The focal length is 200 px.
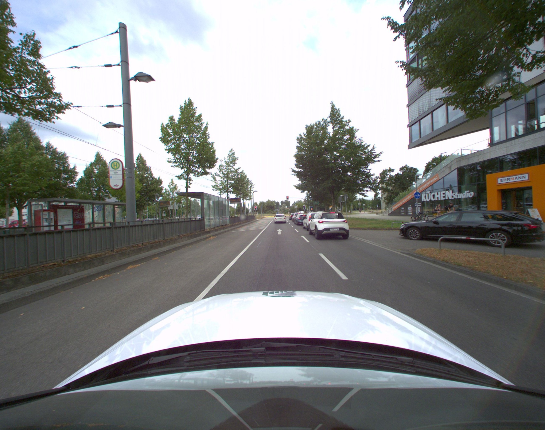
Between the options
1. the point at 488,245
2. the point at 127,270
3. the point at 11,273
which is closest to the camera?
the point at 11,273

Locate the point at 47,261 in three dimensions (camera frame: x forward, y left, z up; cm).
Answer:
(473, 508, -103)

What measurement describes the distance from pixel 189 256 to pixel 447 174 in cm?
2799

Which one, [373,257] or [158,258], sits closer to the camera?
[373,257]

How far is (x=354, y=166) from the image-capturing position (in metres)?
22.0

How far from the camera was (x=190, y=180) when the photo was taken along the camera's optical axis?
13.2 meters

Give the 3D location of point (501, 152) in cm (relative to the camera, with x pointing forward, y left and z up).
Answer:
(1684, -1934, 517)

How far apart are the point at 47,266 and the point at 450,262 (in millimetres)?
9925

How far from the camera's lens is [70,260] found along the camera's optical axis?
5.25 metres

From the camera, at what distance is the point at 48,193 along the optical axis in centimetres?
2601

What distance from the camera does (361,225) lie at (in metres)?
19.2

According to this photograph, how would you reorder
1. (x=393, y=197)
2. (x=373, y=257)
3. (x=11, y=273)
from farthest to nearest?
1. (x=393, y=197)
2. (x=373, y=257)
3. (x=11, y=273)

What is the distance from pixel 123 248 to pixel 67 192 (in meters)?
28.9

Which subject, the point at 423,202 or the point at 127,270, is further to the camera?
the point at 423,202

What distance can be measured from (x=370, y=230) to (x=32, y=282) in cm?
1719

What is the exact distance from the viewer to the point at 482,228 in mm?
8169

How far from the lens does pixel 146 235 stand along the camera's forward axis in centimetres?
822

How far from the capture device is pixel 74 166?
86.9 ft

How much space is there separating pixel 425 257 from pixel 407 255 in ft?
2.42

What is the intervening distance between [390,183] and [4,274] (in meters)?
86.1

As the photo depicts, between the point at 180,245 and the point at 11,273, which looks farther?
the point at 180,245

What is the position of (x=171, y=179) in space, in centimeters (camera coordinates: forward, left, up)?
(3335, 1634, 558)

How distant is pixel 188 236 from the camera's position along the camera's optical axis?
11.5 metres
